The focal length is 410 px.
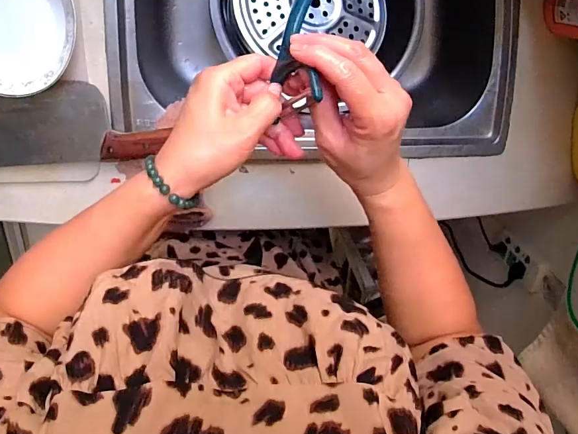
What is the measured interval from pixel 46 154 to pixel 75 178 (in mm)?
49

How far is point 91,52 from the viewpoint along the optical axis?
0.40m

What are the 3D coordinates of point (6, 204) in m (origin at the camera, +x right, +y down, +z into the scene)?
(-0.387, -0.003, 0.470)

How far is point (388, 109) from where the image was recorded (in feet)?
0.86

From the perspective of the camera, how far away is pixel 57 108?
403 millimetres

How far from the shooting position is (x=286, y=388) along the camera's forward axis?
24.7 centimetres

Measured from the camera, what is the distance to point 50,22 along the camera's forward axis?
35.1 cm

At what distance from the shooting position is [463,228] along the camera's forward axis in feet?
3.82

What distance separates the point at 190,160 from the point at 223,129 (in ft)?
0.10

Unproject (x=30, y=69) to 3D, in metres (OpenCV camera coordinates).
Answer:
(-0.288, -0.159, 0.370)

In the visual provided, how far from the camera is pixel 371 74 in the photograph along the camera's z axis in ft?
0.86

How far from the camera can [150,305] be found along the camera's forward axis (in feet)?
0.88

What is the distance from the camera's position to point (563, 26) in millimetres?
433

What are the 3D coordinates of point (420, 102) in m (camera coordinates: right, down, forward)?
(0.218, -0.173, 0.619)
